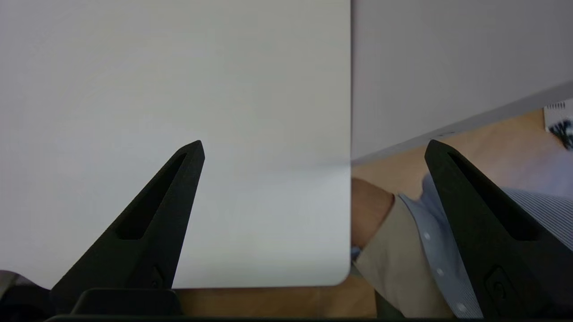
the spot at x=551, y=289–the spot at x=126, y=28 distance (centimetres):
53
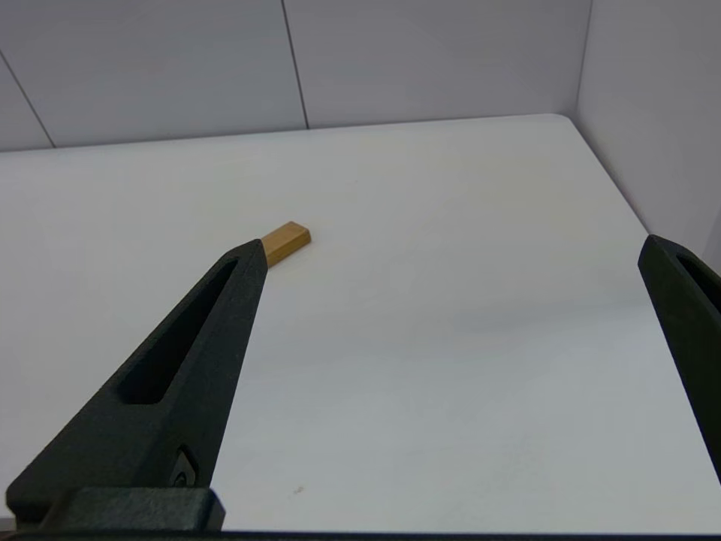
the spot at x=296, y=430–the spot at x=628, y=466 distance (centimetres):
20
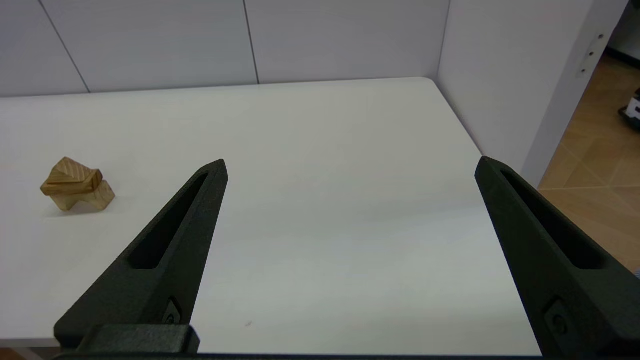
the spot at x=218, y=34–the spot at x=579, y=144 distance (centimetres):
178
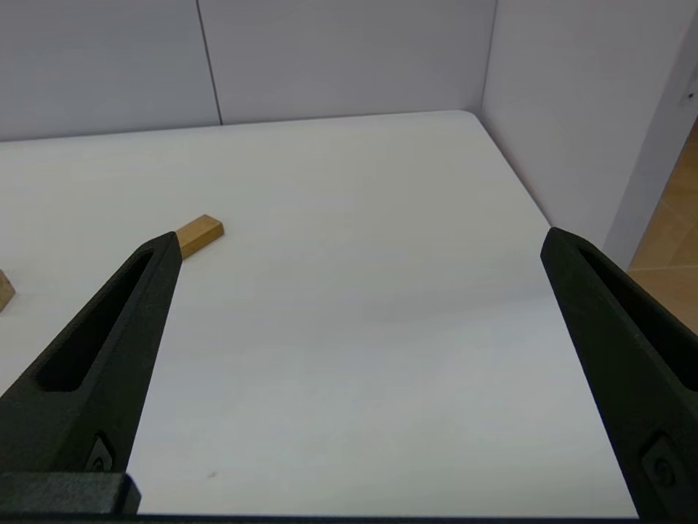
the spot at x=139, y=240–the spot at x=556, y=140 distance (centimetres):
43
